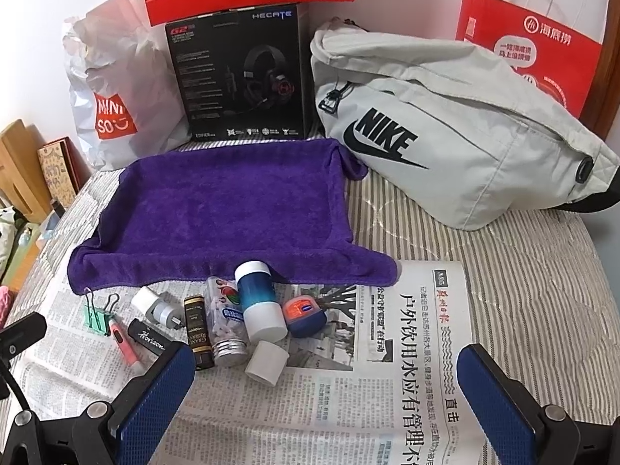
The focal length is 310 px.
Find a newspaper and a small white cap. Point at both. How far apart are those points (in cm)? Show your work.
Newspaper: pixel (351, 463), depth ≈ 19.8 cm
Small white cap: pixel (265, 366), depth ≈ 23.5 cm
Difference across the image ≈ 9.9 cm
Depth difference = 23.5 − 19.8 = 3.7 cm
Straight-line distance = √(difference across the image² + depth difference²) = √(9.9² + 3.7²) = 10.6 cm
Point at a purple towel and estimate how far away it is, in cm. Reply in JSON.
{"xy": [190, 215], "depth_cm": 37.2}
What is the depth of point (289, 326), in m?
0.265
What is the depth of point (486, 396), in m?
0.081
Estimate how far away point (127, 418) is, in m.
0.060
